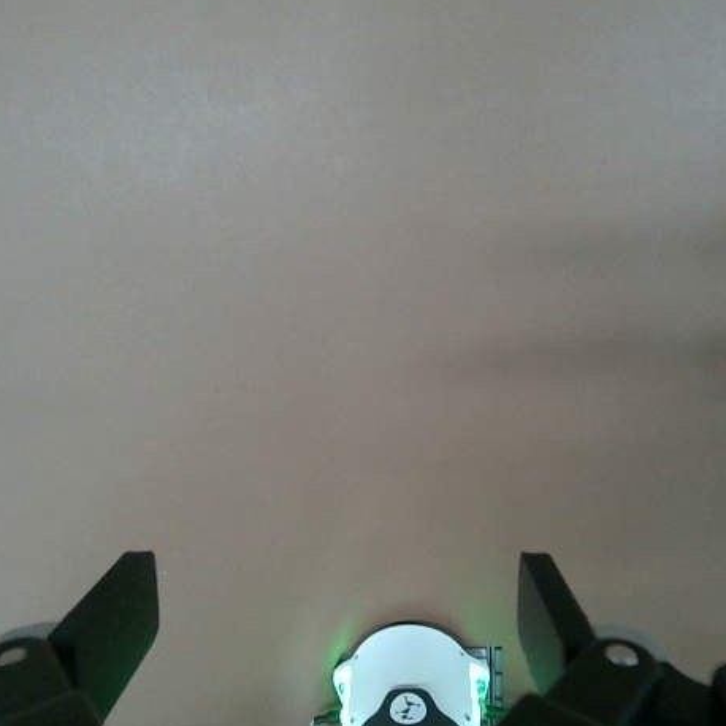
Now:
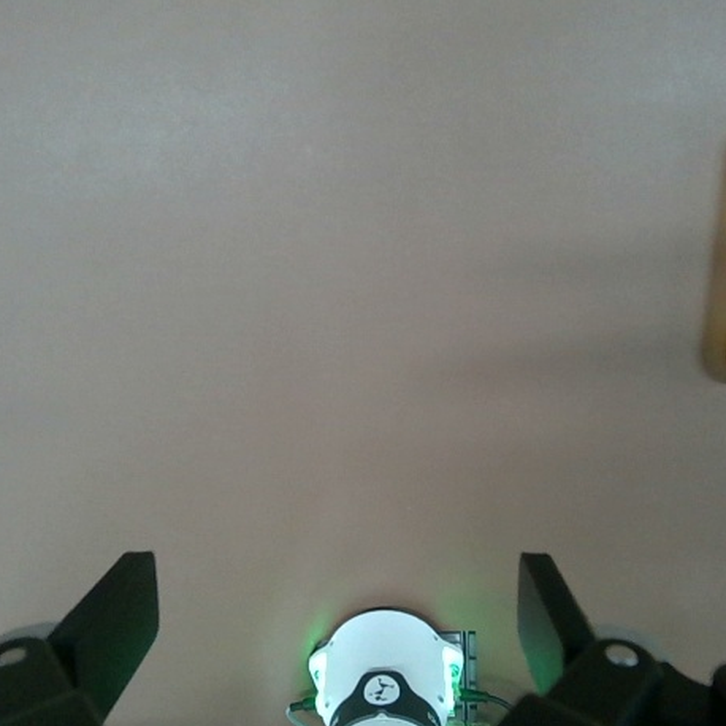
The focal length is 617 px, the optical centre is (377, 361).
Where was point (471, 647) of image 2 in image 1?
[497, 662]
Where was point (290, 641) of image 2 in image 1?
[314, 652]
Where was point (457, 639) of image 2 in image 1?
[483, 654]
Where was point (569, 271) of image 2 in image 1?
[605, 284]
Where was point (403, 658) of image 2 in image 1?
[429, 675]
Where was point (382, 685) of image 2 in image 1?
[409, 703]
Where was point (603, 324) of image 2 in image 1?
[639, 338]
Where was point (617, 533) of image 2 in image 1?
[650, 551]
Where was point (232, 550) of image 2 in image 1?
[257, 562]
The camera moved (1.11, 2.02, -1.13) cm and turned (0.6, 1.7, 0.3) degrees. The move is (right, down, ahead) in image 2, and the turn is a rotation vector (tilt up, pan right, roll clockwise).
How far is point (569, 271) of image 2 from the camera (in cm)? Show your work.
Same point in image 1: (605, 284)
Lens distortion: small
With the camera's turn undone = (605, 284) rotated by (-0.6, -1.7, -0.3) degrees = (584, 290)
Disparity in y = 290 - 271 = 19 px
Pixels from centre = 290 - 361 = -71 px
Depth = (focal length × move down - pixels from centre × move ahead) / disparity = (617 × 2.02 - (-71) × (-1.13)) / 19 = (1246.34 - 80.23) / 19 = 1166.11 / 19 = 61.4 cm
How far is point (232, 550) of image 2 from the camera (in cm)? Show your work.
Same point in image 1: (257, 562)
Lens distortion: small
With the camera's turn undone = (257, 562) rotated by (-0.6, -1.7, -0.3) degrees = (239, 571)
Disparity in y = 571 - 550 = 21 px
Pixels from centre = 571 - 361 = 210 px
Depth = (focal length × move down - pixels from centre × move ahead) / disparity = (617 × 2.02 - 210 × (-1.13)) / 21 = (1246.34 - (-237.3)) / 21 = 1483.64 / 21 = 70.6 cm
